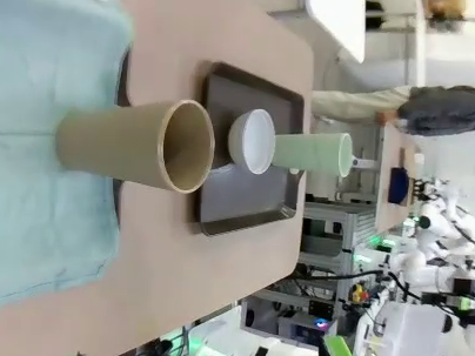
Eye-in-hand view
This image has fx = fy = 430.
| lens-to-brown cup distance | 36.8 centimetres |
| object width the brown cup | 7.2 centimetres |
